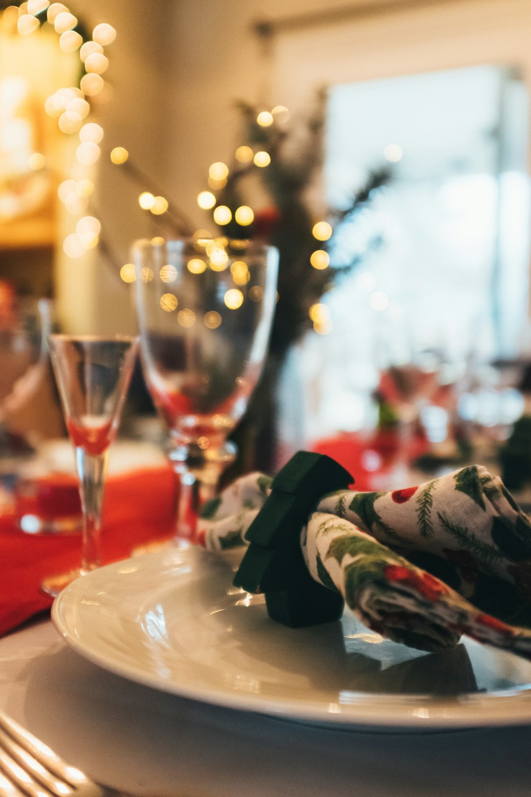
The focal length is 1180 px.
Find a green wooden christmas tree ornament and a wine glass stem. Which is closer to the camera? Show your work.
Green wooden christmas tree ornament: pixel (285, 547), depth ≈ 47.5 cm
Wine glass stem: pixel (90, 505), depth ≈ 57.6 cm
Compare the depths: 47.5 < 57.6
Answer: green wooden christmas tree ornament
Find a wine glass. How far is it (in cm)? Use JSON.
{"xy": [202, 350], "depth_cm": 66.0}
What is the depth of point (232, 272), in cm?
64.8
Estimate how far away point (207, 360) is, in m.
0.664
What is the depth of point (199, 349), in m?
0.660
